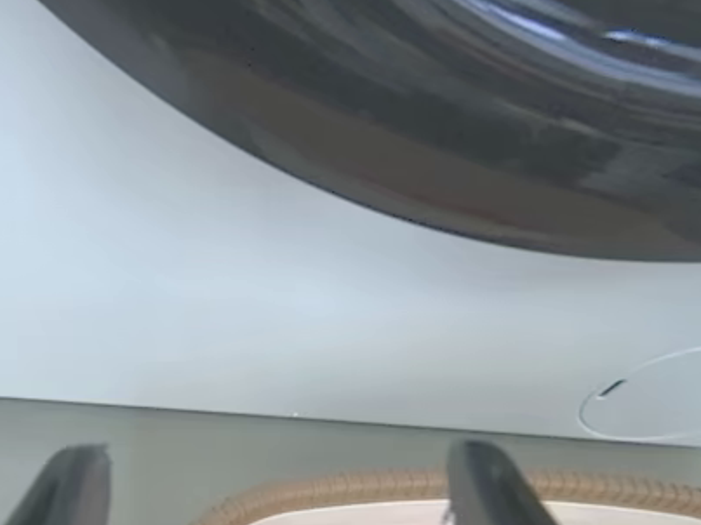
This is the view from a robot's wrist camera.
**In terms of distance to the camera, which is greater: the point at (230, 51) or the point at (160, 258)? Answer in a sentence.**
As for the point at (230, 51) and the point at (160, 258), the farther away is the point at (160, 258).

**In terms of distance to the camera, which is greater: the point at (388, 155) or the point at (350, 501)? Answer in a sentence.**
As for the point at (388, 155) and the point at (350, 501), the farther away is the point at (350, 501).

**In terms of distance to the camera, which is greater: the point at (675, 329) or the point at (400, 190)? Answer in a sentence.**
As for the point at (675, 329) and the point at (400, 190), the farther away is the point at (675, 329).

**From the viewpoint of this shot, is the point at (682, 289) under 20 cm away?**
no

**Straight-line distance, the point at (400, 190) to the point at (350, 501)? Answer in a sentence.**
The estimated distance from the point at (350, 501) to the point at (400, 190) is 12.0 cm.

